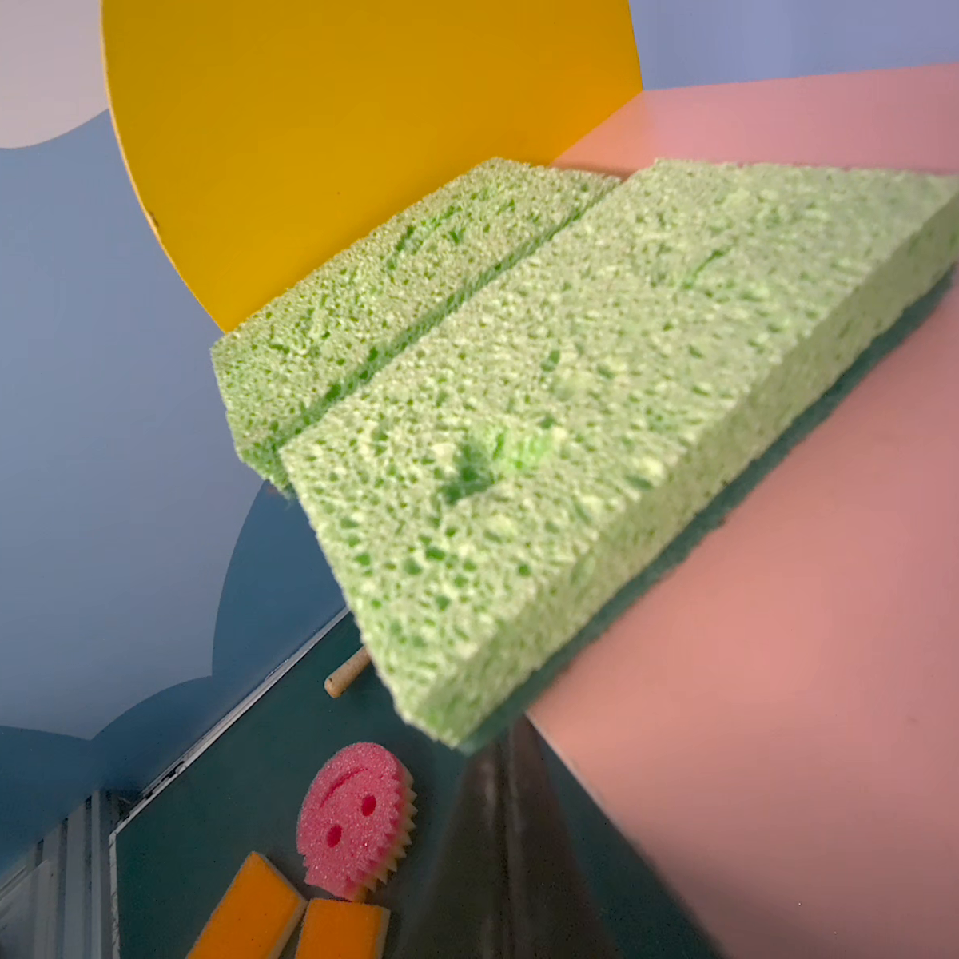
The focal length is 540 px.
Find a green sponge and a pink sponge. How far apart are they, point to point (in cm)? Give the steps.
Green sponge: pixel (315, 344), depth ~ 14.7 cm
Pink sponge: pixel (357, 807), depth ~ 46.6 cm
Gap across the image ~ 33.1 cm
Depth gap = 46.6 - 14.7 = 31.9 cm
Distance = sqrt(gap across the image**2 + depth gap**2) = sqrt(33.1**2 + 31.9**2) = 46.0 cm
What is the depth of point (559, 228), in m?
0.141
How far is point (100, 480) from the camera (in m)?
0.528
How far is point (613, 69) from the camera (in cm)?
23.5
